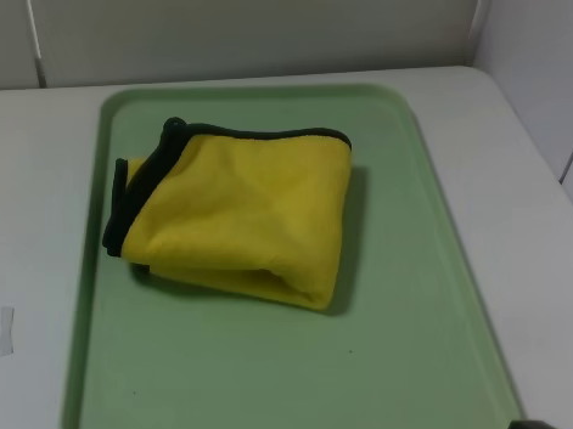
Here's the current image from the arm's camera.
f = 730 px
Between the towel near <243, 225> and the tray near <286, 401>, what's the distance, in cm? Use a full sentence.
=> The distance separating the towel near <243, 225> and the tray near <286, 401> is roughly 12.6 cm.
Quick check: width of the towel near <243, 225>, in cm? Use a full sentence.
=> For the towel near <243, 225>, the width is 16.3 cm.
